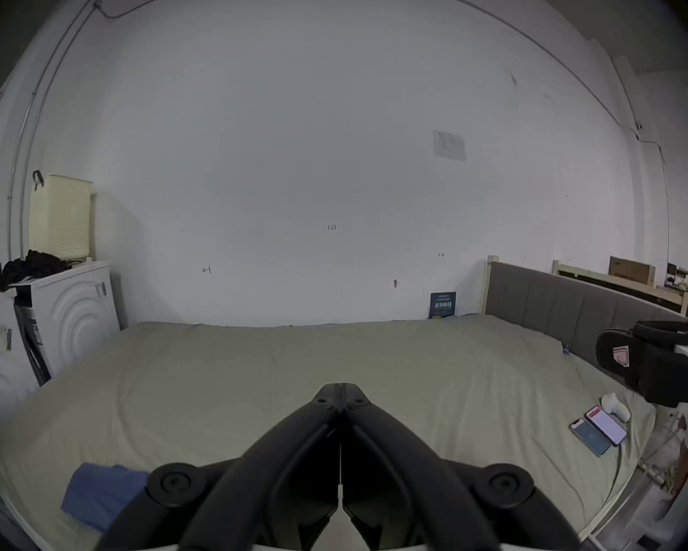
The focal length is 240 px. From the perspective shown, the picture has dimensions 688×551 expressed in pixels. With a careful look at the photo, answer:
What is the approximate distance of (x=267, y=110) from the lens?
0.986 meters

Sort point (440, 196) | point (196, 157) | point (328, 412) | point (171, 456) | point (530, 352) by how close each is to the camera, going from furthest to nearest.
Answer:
point (440, 196) > point (196, 157) > point (530, 352) > point (171, 456) > point (328, 412)

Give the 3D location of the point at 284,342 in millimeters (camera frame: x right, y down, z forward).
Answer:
(-240, 270, 911)

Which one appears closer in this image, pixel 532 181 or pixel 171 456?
pixel 171 456

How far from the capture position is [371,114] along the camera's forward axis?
1069 mm

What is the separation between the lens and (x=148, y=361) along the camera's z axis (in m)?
0.622

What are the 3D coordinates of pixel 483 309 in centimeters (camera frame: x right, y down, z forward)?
(85.8, 20.2, 129.2)

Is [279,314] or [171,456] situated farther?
[279,314]

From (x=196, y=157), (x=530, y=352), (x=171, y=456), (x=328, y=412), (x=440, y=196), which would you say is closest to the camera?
(x=328, y=412)

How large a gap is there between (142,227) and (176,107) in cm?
70.6

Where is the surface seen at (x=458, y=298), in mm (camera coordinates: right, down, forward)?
(685, 132, 1314)

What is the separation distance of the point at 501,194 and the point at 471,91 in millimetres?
723

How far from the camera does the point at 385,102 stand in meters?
1.066

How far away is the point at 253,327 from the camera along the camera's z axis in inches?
41.10

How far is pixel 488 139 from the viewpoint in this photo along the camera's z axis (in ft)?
3.845

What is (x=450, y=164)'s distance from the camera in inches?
46.29

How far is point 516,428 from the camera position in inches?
15.68

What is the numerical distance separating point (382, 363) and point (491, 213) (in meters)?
1.153

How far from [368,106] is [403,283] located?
0.978 metres

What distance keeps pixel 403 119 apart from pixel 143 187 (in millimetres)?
1480

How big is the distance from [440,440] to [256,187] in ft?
3.938

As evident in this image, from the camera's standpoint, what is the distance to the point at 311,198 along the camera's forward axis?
1104 mm

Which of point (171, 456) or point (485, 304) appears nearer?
point (171, 456)
